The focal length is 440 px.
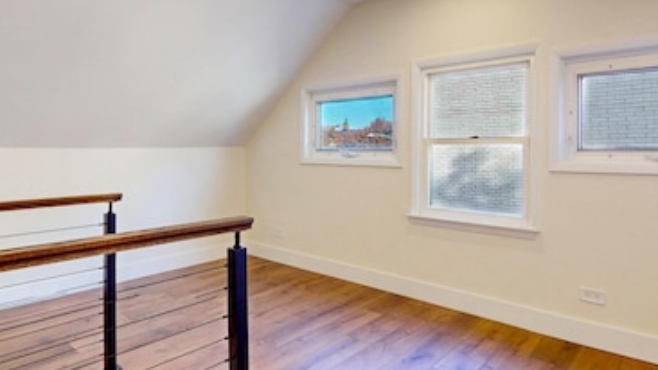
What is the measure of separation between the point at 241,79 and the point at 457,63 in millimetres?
1820

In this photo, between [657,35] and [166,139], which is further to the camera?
[166,139]

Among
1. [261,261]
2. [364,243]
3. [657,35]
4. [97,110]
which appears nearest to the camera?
[657,35]

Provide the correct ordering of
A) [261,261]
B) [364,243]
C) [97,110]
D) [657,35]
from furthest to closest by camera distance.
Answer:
[261,261] > [364,243] > [97,110] > [657,35]

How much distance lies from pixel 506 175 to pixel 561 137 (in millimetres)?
441

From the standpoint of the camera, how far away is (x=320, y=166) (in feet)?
13.7

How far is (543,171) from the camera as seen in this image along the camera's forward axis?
9.78 ft

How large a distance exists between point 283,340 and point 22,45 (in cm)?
244

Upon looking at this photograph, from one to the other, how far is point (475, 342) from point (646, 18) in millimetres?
2138

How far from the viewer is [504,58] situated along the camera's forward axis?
121 inches

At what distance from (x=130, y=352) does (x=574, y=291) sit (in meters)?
2.74

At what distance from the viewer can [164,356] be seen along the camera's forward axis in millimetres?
2546

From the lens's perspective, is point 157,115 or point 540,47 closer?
point 540,47

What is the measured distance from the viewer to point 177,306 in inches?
128

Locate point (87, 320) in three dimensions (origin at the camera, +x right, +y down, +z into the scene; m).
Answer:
(-1.69, 0.93, 2.95)

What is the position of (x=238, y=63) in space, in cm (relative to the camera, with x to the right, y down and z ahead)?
(-80, -105, 361)

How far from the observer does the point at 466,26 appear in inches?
126

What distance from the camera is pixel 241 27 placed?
10.8 ft

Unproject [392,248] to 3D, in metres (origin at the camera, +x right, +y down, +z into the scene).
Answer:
(0.50, 0.51, 3.73)

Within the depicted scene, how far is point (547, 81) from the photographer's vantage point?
291 cm

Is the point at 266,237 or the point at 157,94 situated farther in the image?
the point at 266,237

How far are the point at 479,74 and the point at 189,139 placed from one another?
8.73 feet

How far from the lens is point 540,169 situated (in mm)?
2993
